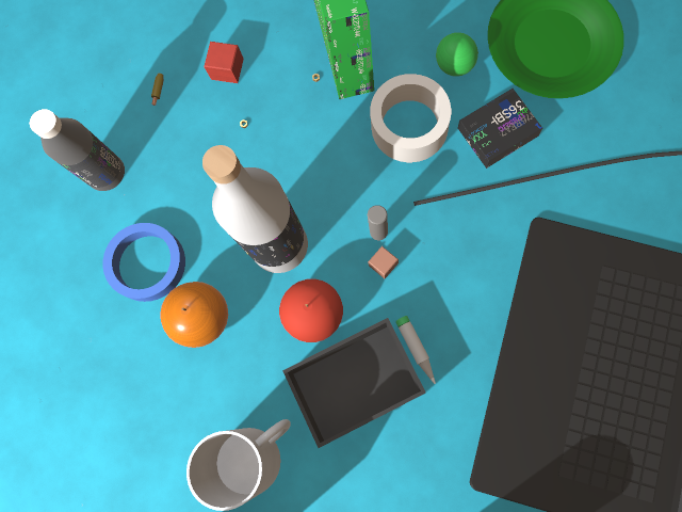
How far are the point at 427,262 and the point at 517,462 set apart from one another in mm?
267

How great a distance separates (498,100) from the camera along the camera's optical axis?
2.838 ft

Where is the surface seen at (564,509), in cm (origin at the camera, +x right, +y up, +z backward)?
(26.1, -29.7, -76.0)

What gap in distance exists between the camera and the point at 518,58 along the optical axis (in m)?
0.901

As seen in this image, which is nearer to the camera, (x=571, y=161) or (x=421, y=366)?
(x=421, y=366)

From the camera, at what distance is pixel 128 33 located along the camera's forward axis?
3.160ft

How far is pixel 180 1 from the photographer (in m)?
0.969

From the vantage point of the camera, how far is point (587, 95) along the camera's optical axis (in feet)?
2.905

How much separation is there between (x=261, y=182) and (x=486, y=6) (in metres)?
0.483

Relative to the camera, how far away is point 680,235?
0.832 metres

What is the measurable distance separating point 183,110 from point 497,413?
582 mm

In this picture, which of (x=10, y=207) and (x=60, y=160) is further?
(x=10, y=207)

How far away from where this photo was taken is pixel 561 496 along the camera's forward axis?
76.3cm

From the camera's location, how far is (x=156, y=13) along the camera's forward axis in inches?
38.08

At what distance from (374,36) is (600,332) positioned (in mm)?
505

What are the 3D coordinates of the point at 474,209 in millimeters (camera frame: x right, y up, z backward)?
(177, 61, -863)

